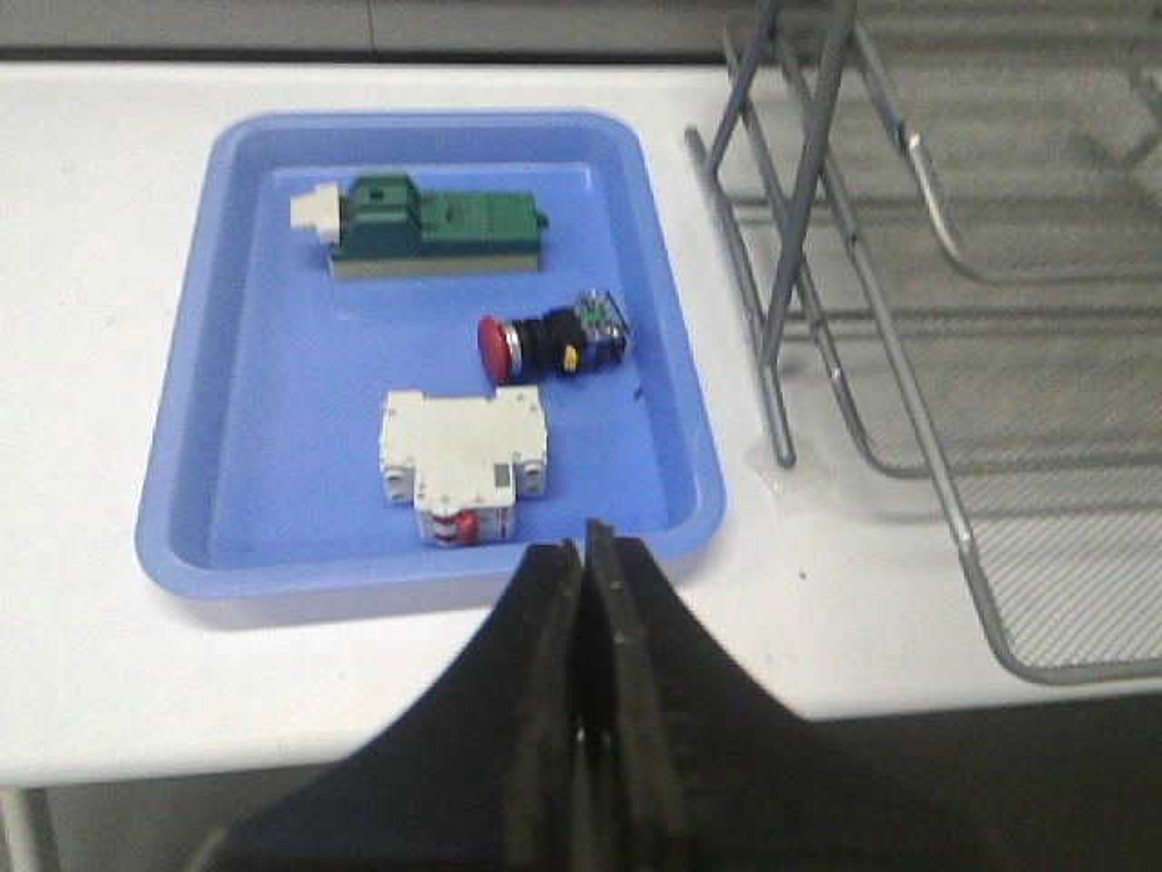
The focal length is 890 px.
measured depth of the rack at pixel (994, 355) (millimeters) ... 503
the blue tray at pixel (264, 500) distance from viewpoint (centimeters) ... 42
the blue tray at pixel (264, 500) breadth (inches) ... 10
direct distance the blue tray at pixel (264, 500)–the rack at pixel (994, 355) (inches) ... 16
